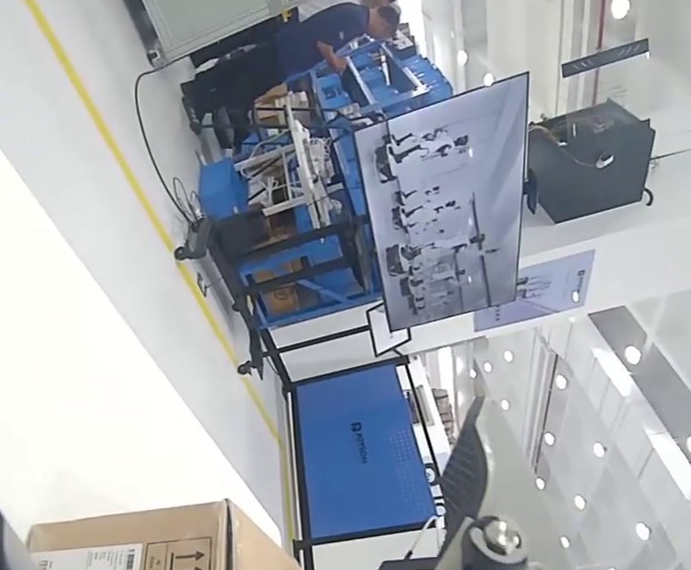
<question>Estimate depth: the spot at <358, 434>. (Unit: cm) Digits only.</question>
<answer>388.1</answer>
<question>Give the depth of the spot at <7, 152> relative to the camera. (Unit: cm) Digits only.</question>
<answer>140.1</answer>
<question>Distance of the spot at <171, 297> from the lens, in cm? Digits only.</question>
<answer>236.6</answer>
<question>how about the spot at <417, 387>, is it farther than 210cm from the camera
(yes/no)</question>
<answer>yes</answer>
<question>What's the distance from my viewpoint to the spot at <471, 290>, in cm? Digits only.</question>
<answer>331.5</answer>
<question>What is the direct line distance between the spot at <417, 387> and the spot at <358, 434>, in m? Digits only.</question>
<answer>0.665</answer>
